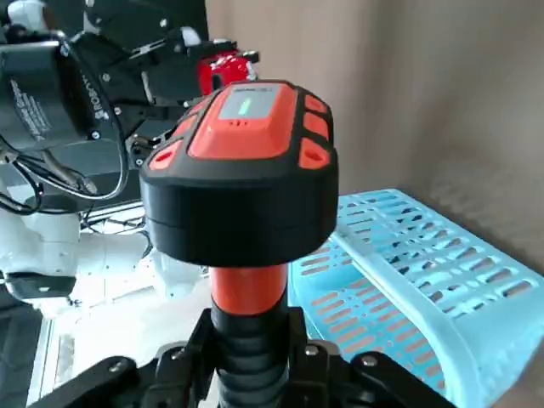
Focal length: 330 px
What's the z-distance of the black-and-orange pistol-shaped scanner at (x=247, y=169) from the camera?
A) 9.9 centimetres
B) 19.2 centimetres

A

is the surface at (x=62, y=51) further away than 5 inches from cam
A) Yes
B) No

A

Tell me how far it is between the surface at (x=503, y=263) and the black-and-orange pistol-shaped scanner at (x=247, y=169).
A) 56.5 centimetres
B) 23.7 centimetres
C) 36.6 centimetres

C

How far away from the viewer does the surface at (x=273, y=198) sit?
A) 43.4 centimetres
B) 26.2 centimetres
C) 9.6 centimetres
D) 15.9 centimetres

C

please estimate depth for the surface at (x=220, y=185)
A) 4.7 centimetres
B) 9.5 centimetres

B

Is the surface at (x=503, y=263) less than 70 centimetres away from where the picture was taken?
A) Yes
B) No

A

